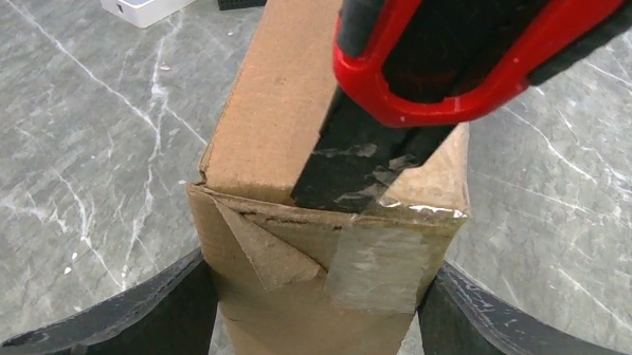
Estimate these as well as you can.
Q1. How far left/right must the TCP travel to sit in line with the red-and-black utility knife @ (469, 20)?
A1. Centering the tool tip on the red-and-black utility knife @ (469, 20) calls for a sideways translation of 2.3cm right.

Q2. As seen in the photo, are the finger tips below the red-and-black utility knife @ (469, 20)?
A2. Yes.

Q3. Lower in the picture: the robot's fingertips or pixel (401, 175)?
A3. The robot's fingertips are lower in the picture.

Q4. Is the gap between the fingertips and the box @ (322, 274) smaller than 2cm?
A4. no

